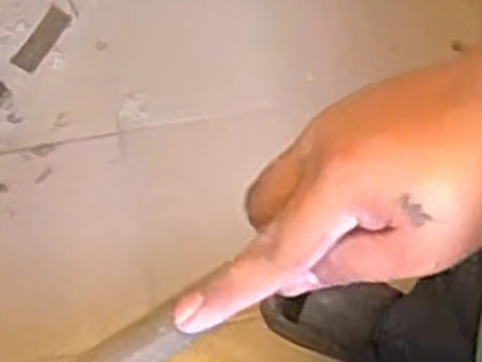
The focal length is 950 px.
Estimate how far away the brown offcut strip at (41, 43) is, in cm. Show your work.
Opposite edges: (65, 9), (19, 69)
Real span ≈ 11.8 cm
Apparent span = √((65 - 19)² + (69 - 9)²) = 76 px
Distance from the camera = focal length · real span / apparent span = 950 · 11.8 / 76 = 147.5 cm
